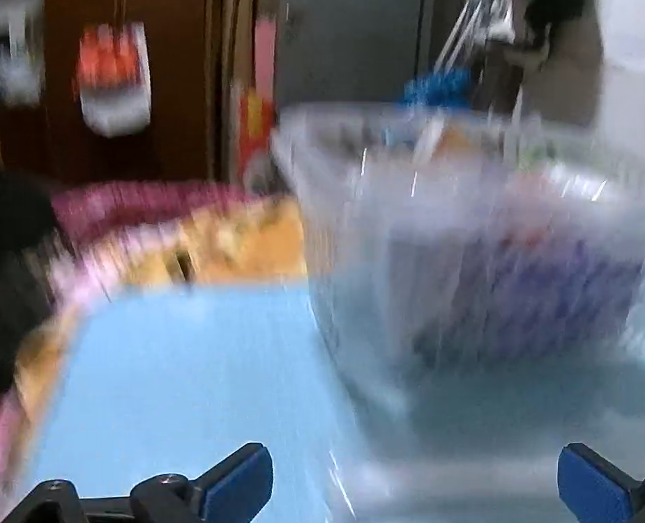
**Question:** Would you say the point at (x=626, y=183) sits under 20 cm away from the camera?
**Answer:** No.

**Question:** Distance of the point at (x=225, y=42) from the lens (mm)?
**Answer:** Close to 2413 mm.

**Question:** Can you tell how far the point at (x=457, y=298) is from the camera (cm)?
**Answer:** Approximately 25 cm.

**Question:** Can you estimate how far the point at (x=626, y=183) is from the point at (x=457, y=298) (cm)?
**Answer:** Around 24 cm, point to point.

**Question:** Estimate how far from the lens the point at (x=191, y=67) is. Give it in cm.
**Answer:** The depth is 219 cm.

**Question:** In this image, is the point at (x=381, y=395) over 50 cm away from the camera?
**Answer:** No.

